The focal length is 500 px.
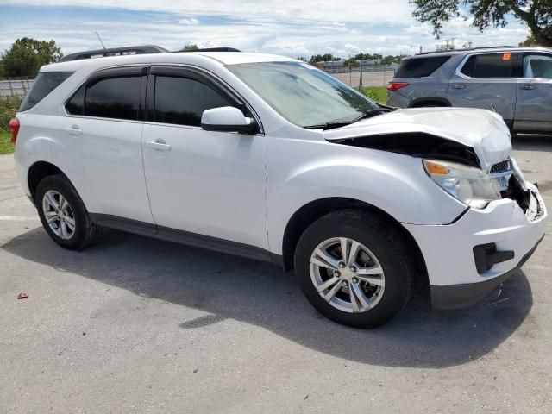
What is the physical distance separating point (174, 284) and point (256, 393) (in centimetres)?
166

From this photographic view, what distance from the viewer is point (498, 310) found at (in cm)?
339

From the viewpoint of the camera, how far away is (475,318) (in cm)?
332

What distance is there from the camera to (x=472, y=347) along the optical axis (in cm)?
301

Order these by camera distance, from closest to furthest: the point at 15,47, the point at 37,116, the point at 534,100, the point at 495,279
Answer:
the point at 495,279 < the point at 37,116 < the point at 534,100 < the point at 15,47

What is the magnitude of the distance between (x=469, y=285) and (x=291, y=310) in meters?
1.25

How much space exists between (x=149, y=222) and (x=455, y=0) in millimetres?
26383

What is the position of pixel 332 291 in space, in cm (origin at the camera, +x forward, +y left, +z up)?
(329, -37, -55)

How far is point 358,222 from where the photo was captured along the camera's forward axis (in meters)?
3.04

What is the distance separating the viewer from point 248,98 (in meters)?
3.52

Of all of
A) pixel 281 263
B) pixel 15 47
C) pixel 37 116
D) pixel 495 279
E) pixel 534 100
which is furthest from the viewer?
pixel 15 47

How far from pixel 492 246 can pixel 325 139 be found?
1.18 m

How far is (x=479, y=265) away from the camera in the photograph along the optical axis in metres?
2.86

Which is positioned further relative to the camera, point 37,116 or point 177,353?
point 37,116

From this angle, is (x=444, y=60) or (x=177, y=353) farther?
(x=444, y=60)

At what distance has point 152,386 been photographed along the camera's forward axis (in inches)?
110

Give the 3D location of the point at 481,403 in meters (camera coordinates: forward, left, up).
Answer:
(2.52, -1.03, -0.98)

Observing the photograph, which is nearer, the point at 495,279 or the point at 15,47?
the point at 495,279

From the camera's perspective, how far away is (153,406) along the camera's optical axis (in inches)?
104

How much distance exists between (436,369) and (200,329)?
1.52m

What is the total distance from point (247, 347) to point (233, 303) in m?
0.64

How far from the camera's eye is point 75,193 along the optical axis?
4664 millimetres

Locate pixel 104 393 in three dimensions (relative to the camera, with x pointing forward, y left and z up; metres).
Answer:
(2.76, 0.94, -1.02)
